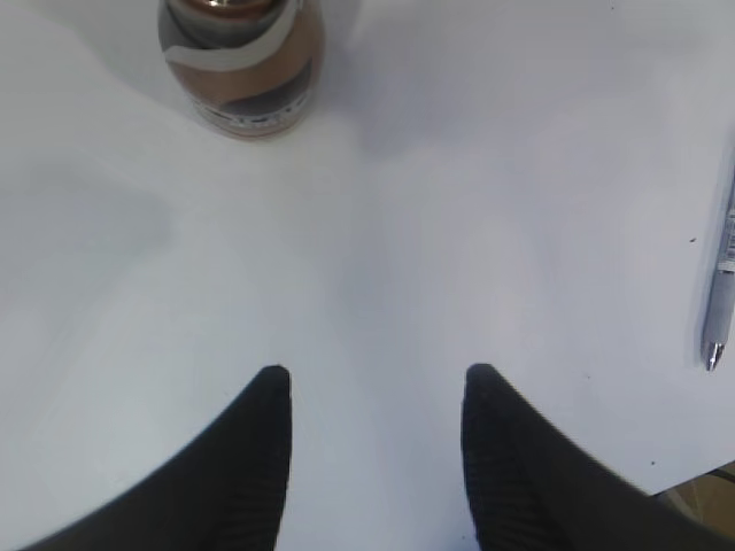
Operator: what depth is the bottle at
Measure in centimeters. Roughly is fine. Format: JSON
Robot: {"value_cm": 17}
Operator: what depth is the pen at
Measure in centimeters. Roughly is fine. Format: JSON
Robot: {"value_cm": 31}
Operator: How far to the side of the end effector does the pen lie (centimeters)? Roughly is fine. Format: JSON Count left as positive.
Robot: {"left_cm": -19}
